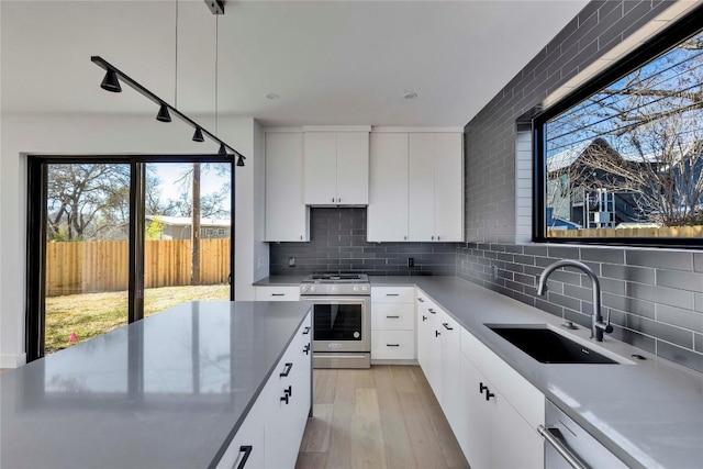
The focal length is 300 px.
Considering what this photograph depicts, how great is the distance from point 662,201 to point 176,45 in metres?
2.74

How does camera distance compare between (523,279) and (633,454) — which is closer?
(633,454)

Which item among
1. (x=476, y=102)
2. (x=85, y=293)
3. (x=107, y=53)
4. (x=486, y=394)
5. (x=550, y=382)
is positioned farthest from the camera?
(x=85, y=293)

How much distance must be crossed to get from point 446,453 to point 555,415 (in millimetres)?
1269

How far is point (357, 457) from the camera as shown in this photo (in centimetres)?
188

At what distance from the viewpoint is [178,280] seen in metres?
3.27

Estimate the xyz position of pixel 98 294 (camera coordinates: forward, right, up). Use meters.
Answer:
(3.31, -2.77, -0.66)

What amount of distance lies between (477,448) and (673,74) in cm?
192

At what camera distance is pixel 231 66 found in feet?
7.22

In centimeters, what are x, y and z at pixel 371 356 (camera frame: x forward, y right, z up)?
(317, 21, -128)

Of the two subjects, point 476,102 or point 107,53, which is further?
point 476,102

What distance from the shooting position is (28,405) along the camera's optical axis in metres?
0.83

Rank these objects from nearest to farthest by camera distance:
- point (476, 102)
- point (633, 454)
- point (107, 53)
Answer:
point (633, 454) < point (107, 53) < point (476, 102)

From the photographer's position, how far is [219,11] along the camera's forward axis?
5.32 ft

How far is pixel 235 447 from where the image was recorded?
0.79 meters

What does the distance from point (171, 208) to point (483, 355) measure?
328cm

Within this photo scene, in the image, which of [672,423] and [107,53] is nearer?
[672,423]

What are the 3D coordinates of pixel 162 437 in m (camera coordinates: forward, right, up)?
(0.69, -0.43, -0.46)

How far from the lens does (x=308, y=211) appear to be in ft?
11.8

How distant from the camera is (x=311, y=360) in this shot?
2.19m

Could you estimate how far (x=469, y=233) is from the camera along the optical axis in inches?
130

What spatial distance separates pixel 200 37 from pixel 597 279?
8.32 feet

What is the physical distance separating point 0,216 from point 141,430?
158 inches
